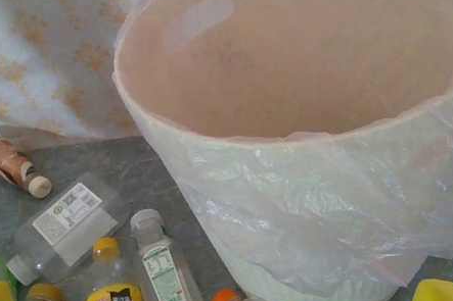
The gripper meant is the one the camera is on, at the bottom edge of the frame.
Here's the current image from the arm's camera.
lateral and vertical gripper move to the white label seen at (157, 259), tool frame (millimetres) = left by 59; down by 234
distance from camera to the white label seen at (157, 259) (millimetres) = 445
